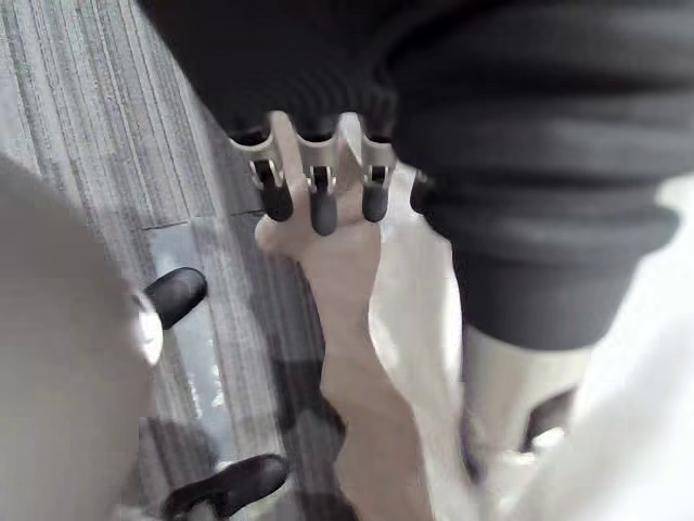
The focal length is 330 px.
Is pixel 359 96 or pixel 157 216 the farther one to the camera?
pixel 157 216

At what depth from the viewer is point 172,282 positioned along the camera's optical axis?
0.537 m

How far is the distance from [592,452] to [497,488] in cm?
6.2

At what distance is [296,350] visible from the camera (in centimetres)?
59.6

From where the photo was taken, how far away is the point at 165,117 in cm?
54.7

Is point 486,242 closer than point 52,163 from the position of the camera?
Yes

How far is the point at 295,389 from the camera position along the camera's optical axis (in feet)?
1.979

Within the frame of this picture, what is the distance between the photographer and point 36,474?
0.138 meters

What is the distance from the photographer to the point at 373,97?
2.57 inches

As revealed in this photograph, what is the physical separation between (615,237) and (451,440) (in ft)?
0.304

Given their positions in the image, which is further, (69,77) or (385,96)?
(69,77)

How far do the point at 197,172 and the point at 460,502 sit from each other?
1.950 feet

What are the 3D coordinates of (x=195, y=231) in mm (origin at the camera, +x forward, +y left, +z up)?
(561, 274, 66)

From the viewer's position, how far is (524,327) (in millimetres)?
66

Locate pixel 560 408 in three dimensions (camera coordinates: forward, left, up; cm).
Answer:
(7.6, -4.7, -3.2)

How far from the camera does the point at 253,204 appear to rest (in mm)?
583

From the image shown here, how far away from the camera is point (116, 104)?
528 millimetres

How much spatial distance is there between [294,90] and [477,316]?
0.205 ft

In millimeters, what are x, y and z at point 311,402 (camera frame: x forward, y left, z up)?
(609, 82, -245)

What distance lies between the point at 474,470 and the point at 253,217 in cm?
55.4

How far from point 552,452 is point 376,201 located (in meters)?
0.122
